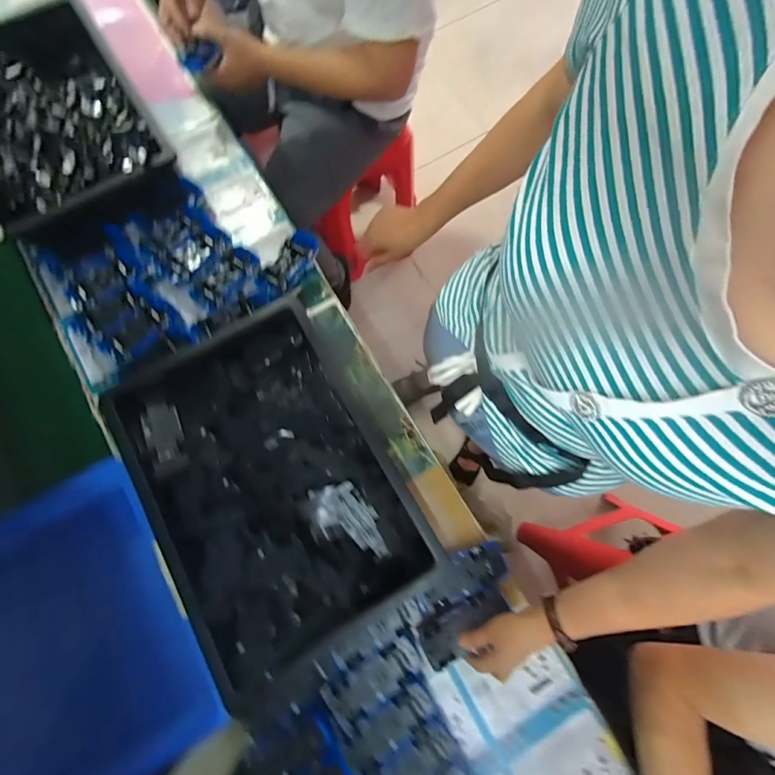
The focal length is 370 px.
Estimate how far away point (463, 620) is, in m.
0.495
